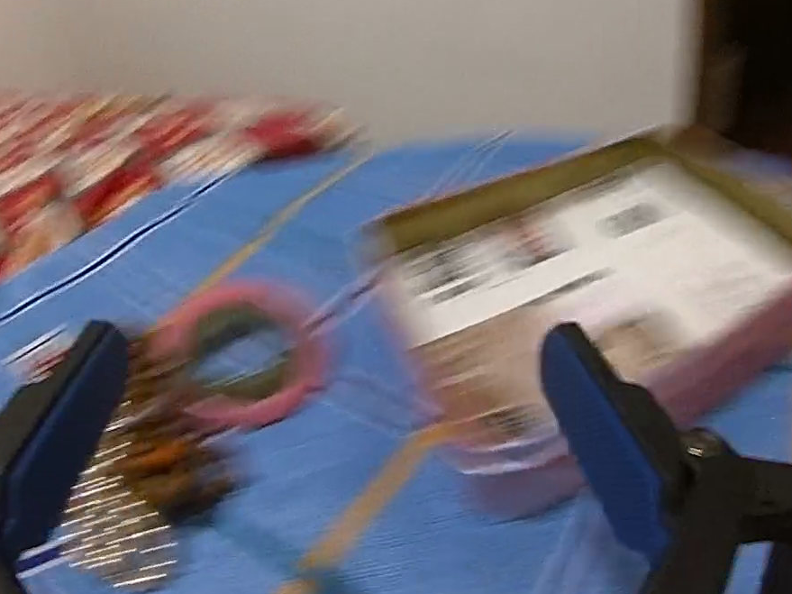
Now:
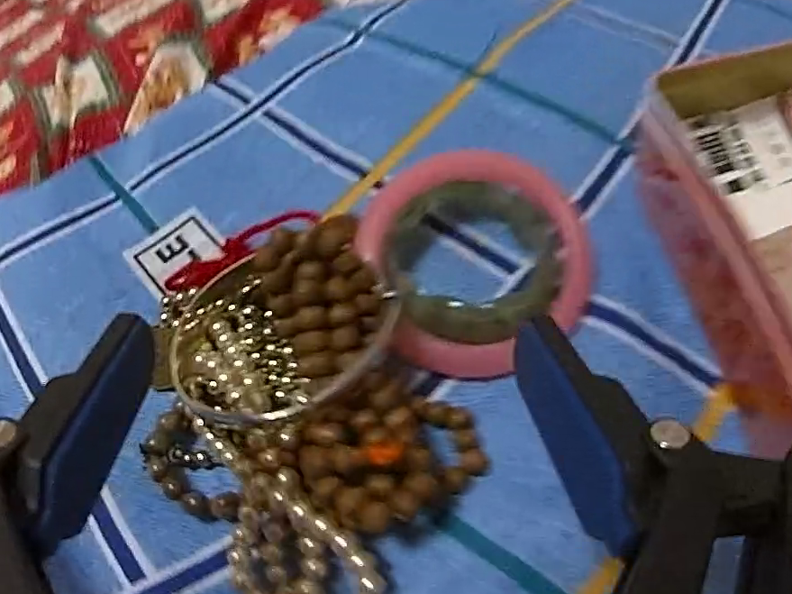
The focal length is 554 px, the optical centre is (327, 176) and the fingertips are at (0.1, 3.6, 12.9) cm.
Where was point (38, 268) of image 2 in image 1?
out of view
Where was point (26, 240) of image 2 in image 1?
out of view
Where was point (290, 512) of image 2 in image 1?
[115, 506]
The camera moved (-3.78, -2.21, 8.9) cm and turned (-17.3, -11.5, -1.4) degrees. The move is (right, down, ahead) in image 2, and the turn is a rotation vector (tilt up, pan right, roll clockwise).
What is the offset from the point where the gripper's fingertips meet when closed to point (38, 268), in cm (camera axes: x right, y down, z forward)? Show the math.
In image 1: out of view, so can't triangulate
Depth by eye ≈ 20.7 cm
Right of the camera ≈ -12.1 cm
Down from the camera ≈ 3.8 cm
From the fingertips = (right, down, depth) − fingertips = (-12.1, 3.8, 20.7) − (0.1, 3.6, 12.9) = (-12.2, 0.2, 7.8) cm
Would closing now pinch that exact spot? no
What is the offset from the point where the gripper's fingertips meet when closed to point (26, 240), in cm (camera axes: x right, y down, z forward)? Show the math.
In image 1: out of view, so can't triangulate
Depth by eye ≈ 21.8 cm
Right of the camera ≈ -13.3 cm
Down from the camera ≈ 2.8 cm
From the fingertips = (right, down, depth) − fingertips = (-13.3, 2.8, 21.8) − (0.1, 3.6, 12.9) = (-13.4, -0.8, 8.9) cm
Would closing now pinch that exact spot? no
